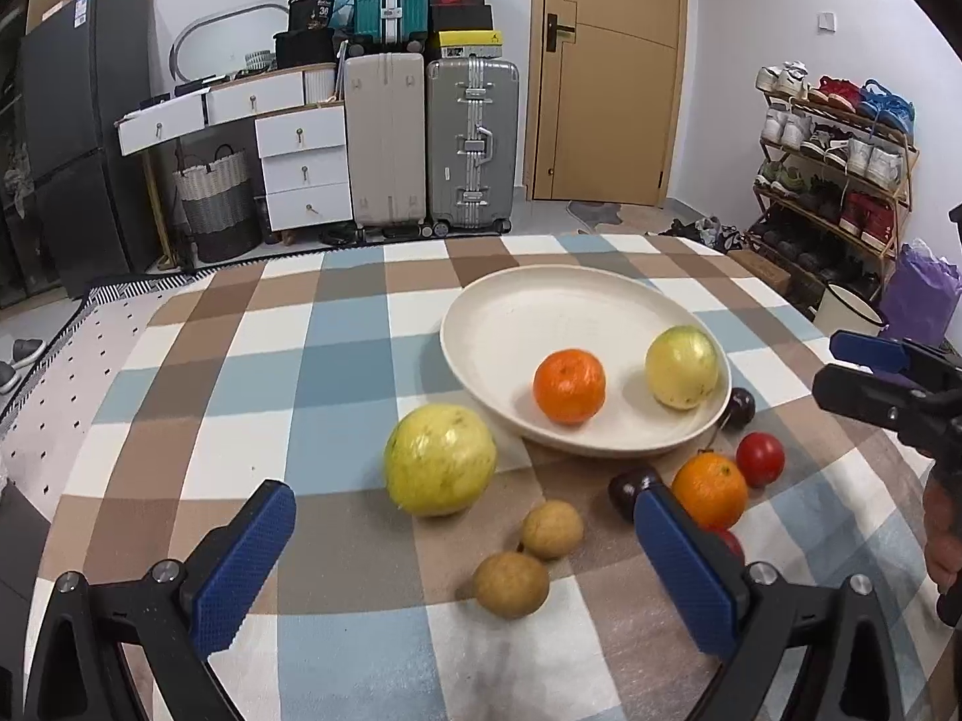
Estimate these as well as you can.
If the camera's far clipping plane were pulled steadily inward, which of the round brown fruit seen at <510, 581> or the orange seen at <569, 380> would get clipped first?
the orange

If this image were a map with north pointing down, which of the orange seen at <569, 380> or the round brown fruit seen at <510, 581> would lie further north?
the round brown fruit

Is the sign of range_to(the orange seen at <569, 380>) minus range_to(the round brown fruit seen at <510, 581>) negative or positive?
positive

